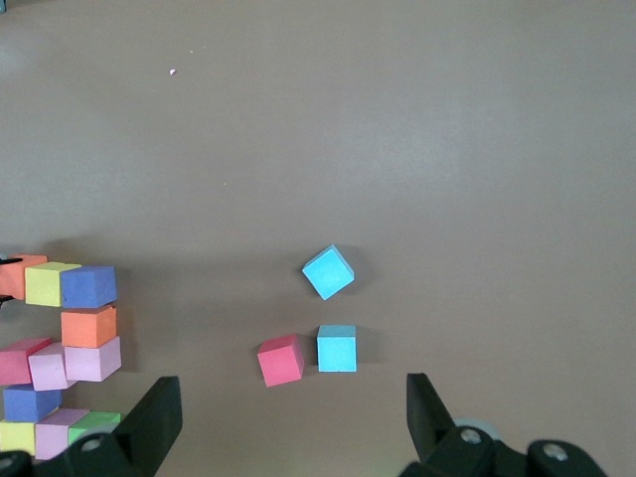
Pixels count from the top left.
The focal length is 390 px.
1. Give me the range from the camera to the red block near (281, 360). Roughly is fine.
63 centimeters
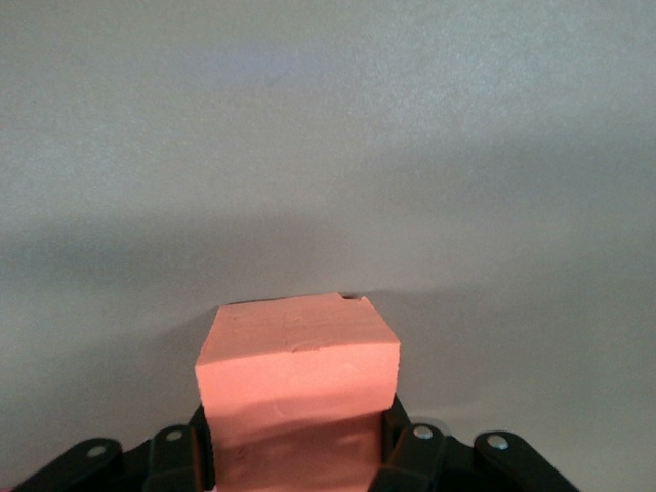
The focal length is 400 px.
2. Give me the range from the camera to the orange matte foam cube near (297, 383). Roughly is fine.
12 centimeters
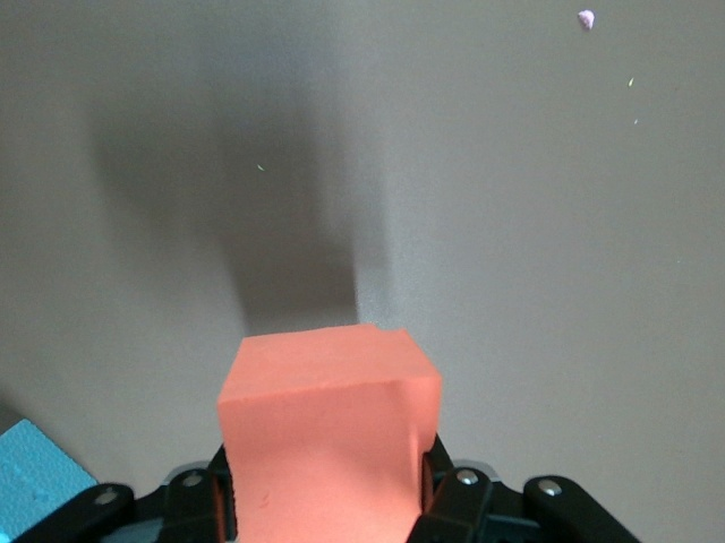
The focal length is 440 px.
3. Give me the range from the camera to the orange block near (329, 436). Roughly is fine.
12 centimeters
